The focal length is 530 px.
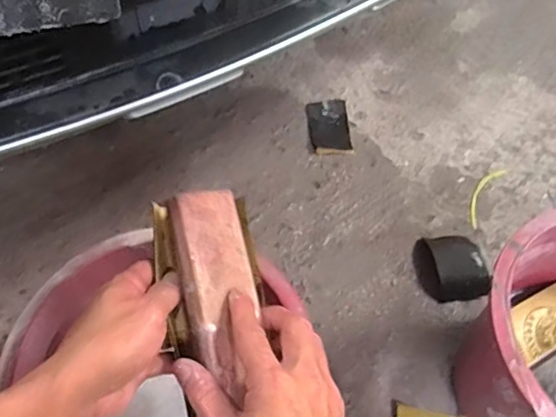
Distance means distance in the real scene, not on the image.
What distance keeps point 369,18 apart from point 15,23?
960 mm

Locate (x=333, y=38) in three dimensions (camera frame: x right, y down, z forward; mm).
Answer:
(113, -348, 1088)

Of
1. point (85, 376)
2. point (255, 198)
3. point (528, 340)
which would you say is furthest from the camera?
point (255, 198)

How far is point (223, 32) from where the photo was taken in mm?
530

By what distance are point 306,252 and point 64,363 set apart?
516 mm

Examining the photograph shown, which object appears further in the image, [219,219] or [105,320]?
[219,219]

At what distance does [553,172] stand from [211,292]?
2.464 feet

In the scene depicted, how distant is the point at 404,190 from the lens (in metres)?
0.873

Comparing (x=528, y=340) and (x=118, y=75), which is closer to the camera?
(x=118, y=75)

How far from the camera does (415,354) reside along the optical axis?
0.718 m

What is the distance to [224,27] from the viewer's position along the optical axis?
0.527 meters

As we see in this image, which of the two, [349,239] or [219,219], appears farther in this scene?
[349,239]

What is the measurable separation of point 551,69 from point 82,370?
42.24 inches

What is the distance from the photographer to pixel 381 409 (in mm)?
674

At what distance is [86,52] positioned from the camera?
18.09 inches

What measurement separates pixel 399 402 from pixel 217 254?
15.89 inches

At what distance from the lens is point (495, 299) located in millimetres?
515

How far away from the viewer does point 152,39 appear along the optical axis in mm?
498

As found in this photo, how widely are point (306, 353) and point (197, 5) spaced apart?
1.106 feet

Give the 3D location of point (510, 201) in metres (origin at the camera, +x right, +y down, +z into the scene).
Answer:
(0.377, -0.012, 0.870)

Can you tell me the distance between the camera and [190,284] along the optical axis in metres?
0.379

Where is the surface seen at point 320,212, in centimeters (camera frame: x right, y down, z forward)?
(6.6, 0.6, 83.9)

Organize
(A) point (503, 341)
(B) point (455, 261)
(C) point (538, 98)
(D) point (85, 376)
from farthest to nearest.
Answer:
(C) point (538, 98) > (B) point (455, 261) > (A) point (503, 341) > (D) point (85, 376)
